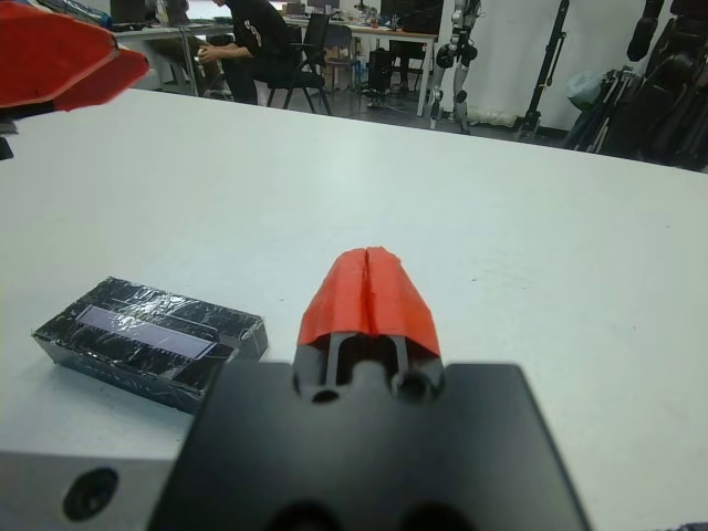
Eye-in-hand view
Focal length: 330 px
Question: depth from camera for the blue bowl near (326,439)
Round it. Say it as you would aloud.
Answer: Not in the image

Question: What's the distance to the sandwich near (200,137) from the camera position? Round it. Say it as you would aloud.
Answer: Not in frame

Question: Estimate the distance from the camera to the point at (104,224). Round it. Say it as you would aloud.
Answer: Thirty-one centimetres

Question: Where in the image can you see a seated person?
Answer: (249,43)

